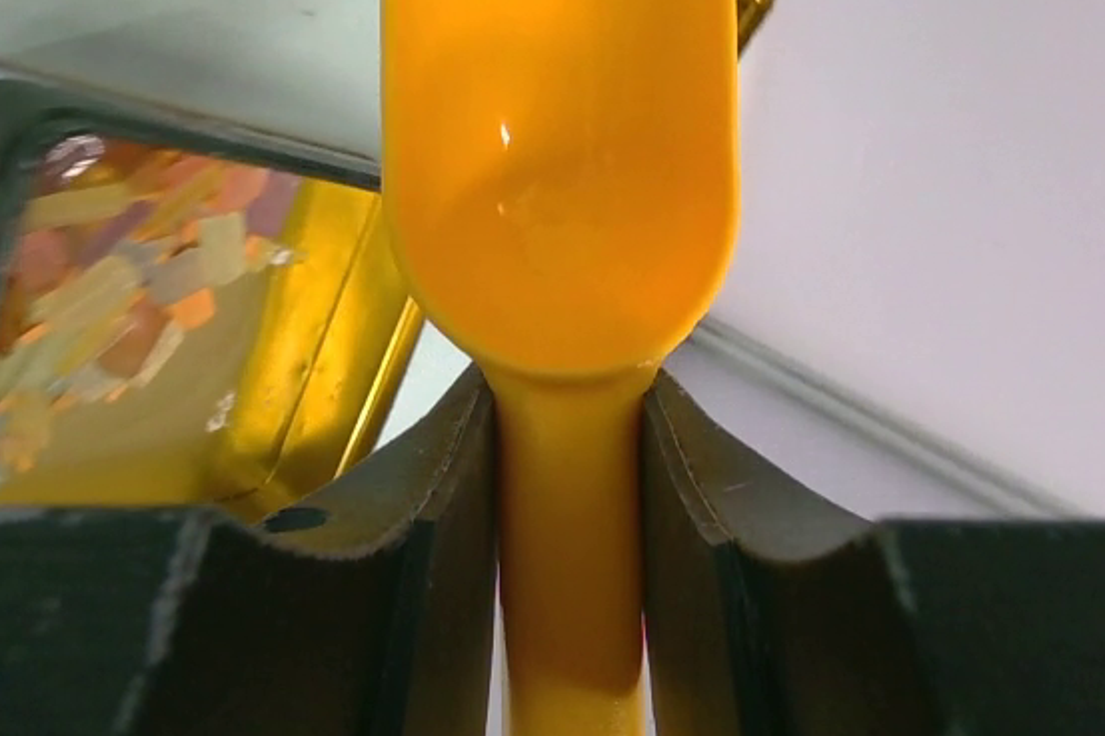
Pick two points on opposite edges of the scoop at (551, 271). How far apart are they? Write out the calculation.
Actual size ~ 4.7 cm
Edge pixels: (404, 273), (724, 269)
Size in the image = sqrt((724 - 404)**2 + (273 - 269)**2) = 320 px
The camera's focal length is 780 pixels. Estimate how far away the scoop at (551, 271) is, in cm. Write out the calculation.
Depth = focal length * actual size / size in the image = 780 * 4.7 / 320 = 11.5 cm
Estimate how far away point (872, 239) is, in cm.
64.9
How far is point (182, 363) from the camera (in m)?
0.302
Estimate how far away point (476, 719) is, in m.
0.093
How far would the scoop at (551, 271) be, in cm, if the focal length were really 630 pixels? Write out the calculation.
Depth = focal length * actual size / size in the image = 630 * 4.7 / 320 = 9.3 cm
